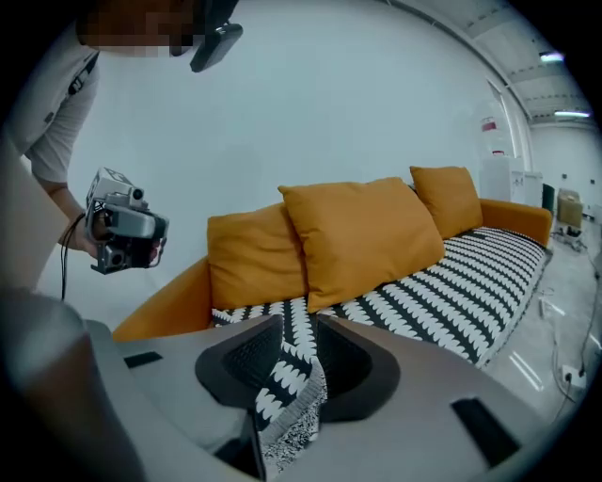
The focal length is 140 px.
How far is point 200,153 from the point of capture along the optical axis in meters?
0.590

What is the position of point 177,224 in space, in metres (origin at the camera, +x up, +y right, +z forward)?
(0.087, -0.724, 0.671)

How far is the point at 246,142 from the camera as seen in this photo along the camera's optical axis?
1.986 feet

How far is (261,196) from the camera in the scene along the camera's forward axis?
685mm

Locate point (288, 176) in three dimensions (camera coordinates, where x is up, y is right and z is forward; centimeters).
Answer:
(31.2, -6.7, 67.0)

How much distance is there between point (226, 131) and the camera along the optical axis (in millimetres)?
575

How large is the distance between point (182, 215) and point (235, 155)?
17.49 inches

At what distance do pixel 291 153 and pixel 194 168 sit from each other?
52.3 cm

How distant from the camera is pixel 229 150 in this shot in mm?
606

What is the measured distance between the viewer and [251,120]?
1.882 ft

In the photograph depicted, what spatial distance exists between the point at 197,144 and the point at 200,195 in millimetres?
283

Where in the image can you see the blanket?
(451,293)

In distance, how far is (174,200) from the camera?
0.630 m

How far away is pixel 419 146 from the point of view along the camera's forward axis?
0.662 meters

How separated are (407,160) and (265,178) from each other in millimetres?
849

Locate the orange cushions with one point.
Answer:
(362,236)
